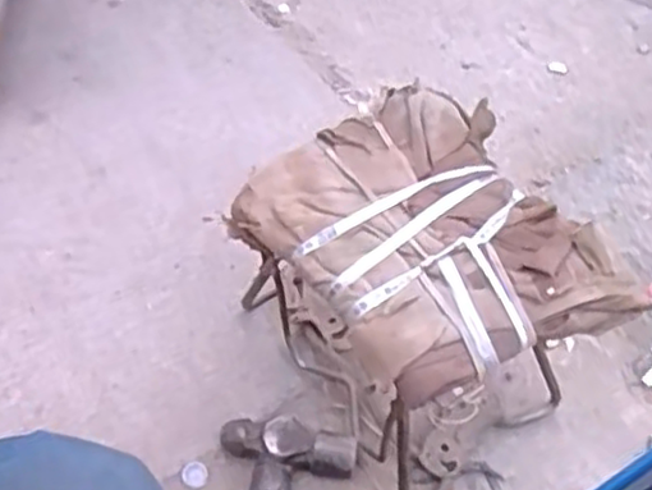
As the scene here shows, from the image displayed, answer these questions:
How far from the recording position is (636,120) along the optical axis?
3.363ft

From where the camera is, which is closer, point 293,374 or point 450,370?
point 450,370

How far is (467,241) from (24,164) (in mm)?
586

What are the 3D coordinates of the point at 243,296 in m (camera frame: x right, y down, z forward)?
(-0.084, 0.052, 0.847)

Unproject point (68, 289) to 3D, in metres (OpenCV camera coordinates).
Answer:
(-0.275, 0.047, 0.882)

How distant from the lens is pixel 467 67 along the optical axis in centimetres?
108.5

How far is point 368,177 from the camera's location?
0.664 meters

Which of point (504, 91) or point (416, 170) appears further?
point (504, 91)

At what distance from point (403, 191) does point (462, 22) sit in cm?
55.8

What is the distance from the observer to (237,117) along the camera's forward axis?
3.325 feet

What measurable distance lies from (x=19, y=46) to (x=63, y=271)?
0.366 metres

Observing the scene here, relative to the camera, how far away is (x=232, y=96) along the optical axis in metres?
1.029

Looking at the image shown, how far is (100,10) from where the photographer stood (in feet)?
3.687

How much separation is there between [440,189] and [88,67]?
0.619 m

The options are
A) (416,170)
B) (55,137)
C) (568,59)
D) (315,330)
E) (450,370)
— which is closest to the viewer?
(450,370)

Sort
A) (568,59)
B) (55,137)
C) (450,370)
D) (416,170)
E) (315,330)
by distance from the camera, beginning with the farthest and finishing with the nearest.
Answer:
(568,59), (55,137), (315,330), (416,170), (450,370)

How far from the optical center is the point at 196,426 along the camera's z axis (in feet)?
2.648

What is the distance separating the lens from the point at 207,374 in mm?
827

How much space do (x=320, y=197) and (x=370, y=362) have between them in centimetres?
14.4

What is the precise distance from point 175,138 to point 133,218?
0.120m

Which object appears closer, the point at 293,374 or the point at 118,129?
the point at 293,374

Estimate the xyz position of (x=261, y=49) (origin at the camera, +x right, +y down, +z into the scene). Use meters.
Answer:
(-0.086, -0.260, 1.078)

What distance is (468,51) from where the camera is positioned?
43.33 inches
